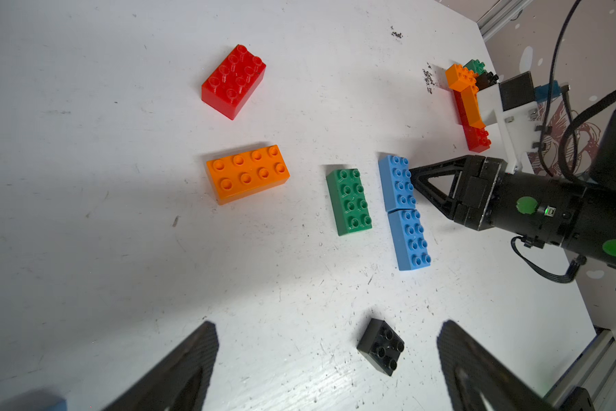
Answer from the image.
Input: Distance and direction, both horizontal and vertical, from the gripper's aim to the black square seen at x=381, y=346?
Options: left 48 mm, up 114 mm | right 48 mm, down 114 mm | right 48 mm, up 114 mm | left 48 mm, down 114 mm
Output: right 48 mm, down 114 mm
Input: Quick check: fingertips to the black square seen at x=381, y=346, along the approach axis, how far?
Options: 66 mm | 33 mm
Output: 66 mm
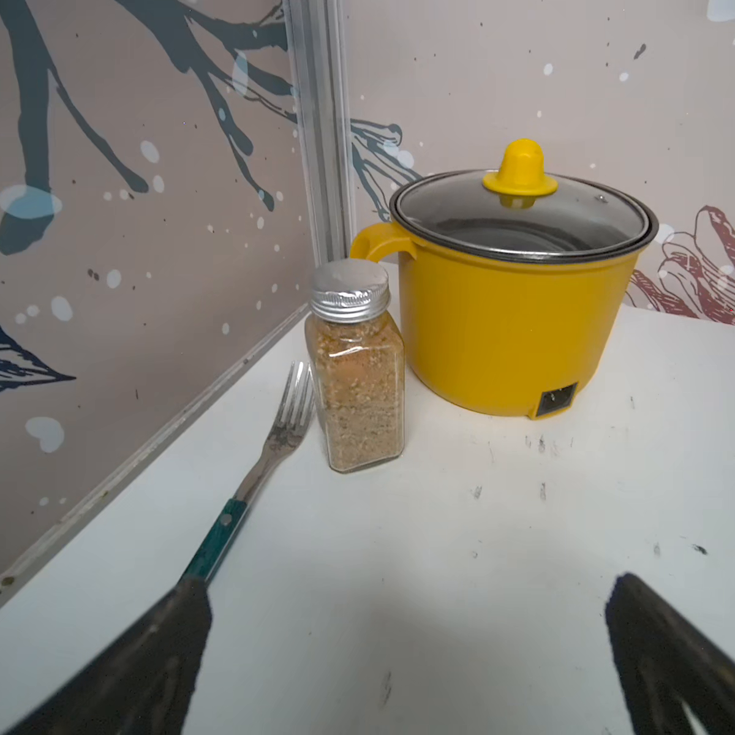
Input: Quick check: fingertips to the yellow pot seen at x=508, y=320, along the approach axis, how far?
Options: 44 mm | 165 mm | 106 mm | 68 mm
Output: 165 mm
